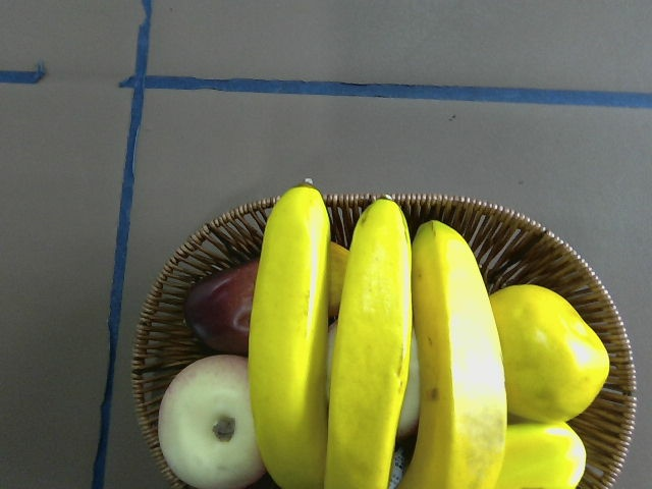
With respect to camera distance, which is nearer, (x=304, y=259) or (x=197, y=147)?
(x=304, y=259)

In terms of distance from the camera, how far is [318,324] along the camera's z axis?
0.808 feet

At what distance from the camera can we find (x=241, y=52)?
1.182 ft

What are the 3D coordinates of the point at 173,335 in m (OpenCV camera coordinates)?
(-0.109, 0.066, 0.335)

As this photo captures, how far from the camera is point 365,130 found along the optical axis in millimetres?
345

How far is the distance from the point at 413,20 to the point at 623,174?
18.1 centimetres

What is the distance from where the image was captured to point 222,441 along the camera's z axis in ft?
0.883

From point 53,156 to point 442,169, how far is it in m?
0.309

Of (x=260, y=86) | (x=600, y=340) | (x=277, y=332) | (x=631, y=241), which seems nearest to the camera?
(x=277, y=332)

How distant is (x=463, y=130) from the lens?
0.334 metres

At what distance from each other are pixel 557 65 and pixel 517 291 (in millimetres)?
168

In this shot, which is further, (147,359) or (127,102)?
(127,102)

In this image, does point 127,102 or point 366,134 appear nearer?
point 366,134

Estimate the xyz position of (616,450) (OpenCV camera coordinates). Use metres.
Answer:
(0.170, 0.122, 0.275)

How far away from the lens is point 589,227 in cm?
32.0

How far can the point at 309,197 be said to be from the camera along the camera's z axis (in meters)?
0.266

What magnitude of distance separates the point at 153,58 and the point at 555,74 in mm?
300

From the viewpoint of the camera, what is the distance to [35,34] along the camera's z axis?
388mm

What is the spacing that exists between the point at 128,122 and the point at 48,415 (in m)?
0.244

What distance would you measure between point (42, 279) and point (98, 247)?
56 millimetres

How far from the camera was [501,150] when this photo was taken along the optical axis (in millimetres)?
330

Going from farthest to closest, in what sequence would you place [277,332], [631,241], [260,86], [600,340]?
1. [260,86]
2. [631,241]
3. [600,340]
4. [277,332]

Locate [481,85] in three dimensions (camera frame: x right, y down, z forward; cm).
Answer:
(10.9, -11.2, 33.3)
